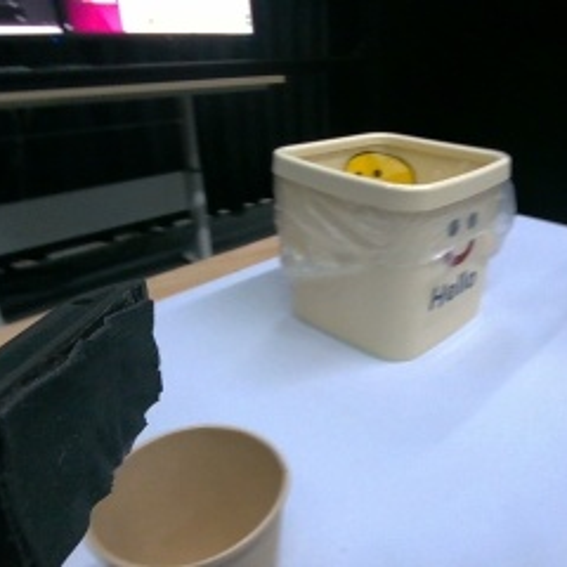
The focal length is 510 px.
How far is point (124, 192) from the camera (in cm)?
191.5
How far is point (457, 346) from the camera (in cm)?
44.0
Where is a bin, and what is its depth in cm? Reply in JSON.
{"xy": [390, 230], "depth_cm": 36.6}
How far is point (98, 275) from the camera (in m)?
2.055
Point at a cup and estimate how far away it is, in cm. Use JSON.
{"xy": [190, 511], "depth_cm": 23.7}
